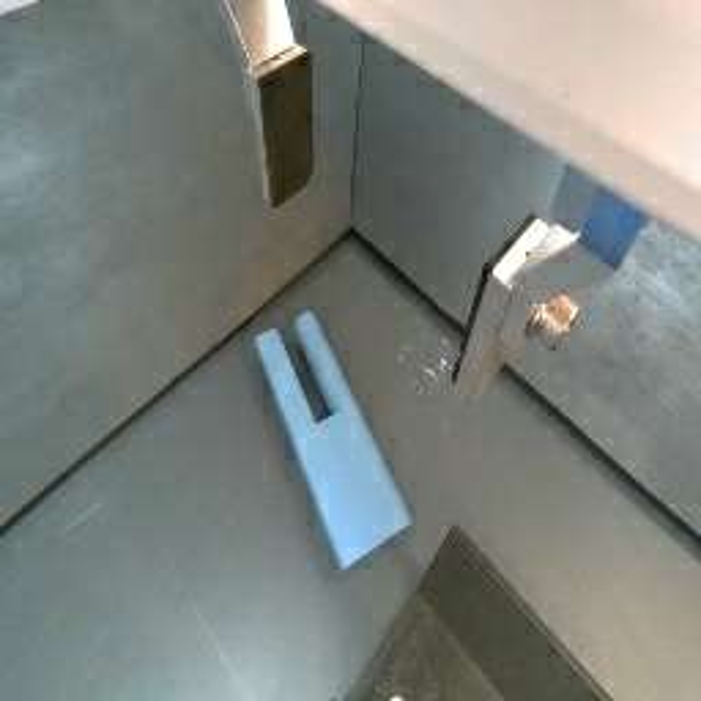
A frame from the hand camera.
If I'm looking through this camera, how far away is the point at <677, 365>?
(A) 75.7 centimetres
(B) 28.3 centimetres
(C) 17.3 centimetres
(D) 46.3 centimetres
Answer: B
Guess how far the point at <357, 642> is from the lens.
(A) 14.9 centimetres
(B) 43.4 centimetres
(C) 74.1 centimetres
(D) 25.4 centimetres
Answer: D
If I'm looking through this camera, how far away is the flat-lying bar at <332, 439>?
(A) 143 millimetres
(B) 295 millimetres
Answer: B
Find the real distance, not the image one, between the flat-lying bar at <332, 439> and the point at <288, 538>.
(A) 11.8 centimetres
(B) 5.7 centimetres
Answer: B
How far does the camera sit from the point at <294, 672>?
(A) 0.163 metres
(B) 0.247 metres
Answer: B
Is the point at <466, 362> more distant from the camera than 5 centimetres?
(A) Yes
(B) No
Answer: A
